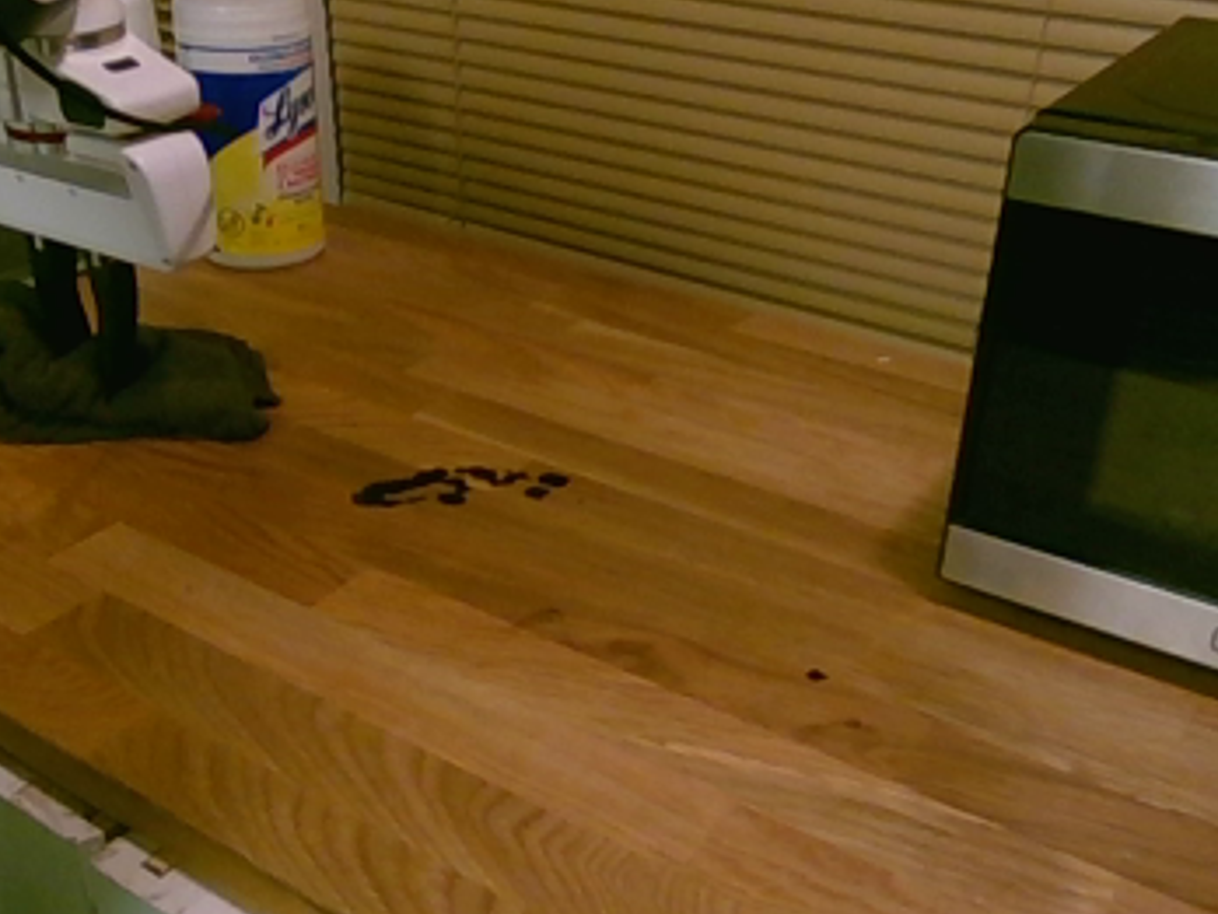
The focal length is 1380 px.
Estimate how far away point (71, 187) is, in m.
0.785
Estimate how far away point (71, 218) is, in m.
0.796
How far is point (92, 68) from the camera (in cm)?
73.6
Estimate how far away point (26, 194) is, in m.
0.811
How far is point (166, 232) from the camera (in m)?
0.752
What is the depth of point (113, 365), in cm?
84.6
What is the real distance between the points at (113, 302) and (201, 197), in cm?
9.9
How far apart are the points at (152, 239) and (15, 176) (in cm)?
11.2
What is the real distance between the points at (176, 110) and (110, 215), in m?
0.075
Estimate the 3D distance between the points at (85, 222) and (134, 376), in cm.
10.6
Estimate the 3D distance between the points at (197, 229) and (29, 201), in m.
0.122
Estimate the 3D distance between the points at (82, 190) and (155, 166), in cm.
7.0
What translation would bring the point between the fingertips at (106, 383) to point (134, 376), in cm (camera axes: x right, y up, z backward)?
2.2, 0.3, 1.6
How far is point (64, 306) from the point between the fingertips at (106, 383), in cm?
5.4
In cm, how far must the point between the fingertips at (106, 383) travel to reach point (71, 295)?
5.8
